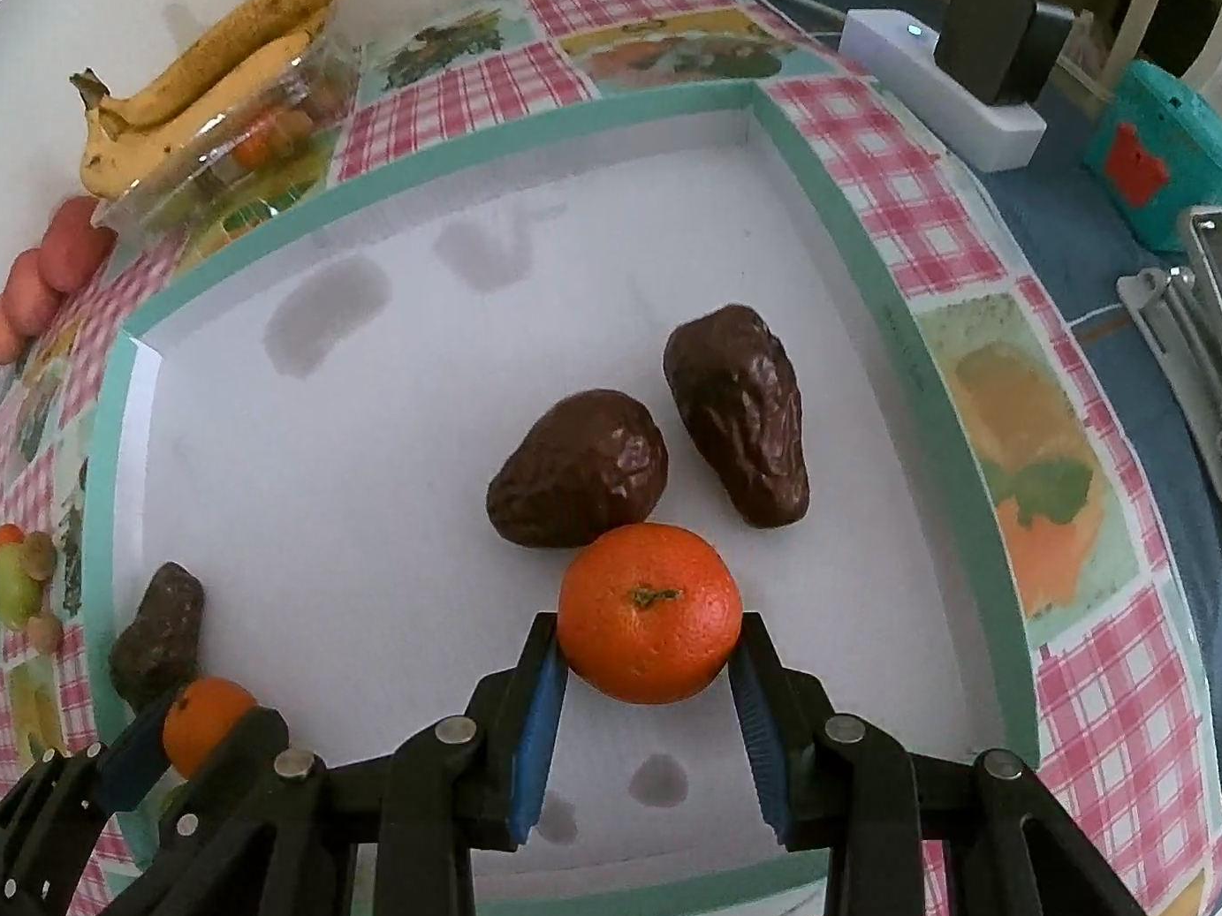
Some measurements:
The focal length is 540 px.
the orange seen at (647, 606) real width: 3.7 cm
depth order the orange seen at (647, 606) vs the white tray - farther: The white tray
